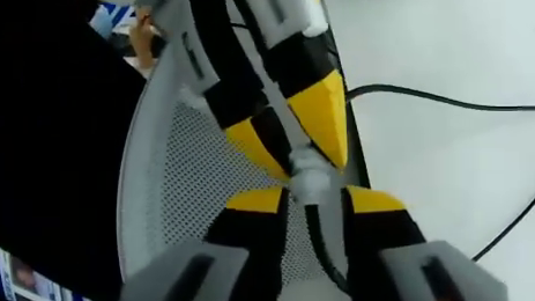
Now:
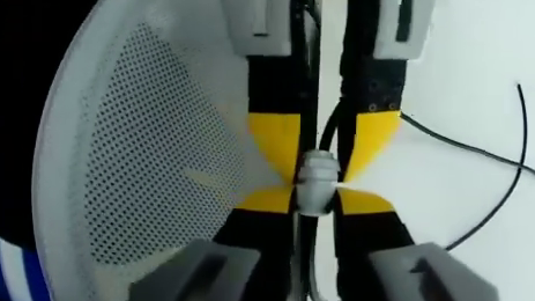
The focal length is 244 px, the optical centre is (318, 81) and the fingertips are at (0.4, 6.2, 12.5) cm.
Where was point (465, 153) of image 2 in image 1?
[509, 114]
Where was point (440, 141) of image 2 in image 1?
[481, 111]
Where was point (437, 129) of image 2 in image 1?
[474, 100]
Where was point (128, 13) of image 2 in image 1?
[166, 99]
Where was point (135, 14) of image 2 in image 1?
[172, 99]
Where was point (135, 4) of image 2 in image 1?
[169, 90]
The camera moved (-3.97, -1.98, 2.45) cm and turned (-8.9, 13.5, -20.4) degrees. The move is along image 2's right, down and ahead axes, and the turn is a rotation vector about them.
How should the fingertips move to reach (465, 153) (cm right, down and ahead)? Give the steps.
Match in image 1: (509, 114)
Lens distortion: too large to triangulate
Depth: about 27.7 cm
Right of the camera: about 19.9 cm
Down from the camera: about 9.8 cm
Offset = (right, down, depth) - fingertips = (19.9, 9.8, 27.7) - (0.4, 6.2, 12.5) = (19.5, 3.6, 15.2) cm
Would closing now pinch that exact spot? no
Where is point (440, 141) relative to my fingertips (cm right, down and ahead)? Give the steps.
Match in image 1: (481, 111)
Lens distortion: too large to triangulate
Depth: about 28.6 cm
Right of the camera: about 16.2 cm
Down from the camera: about 8.0 cm
Offset = (right, down, depth) - fingertips = (16.2, 8.0, 28.6) - (0.4, 6.2, 12.5) = (15.8, 1.8, 16.1) cm
Would closing now pinch that exact spot? no
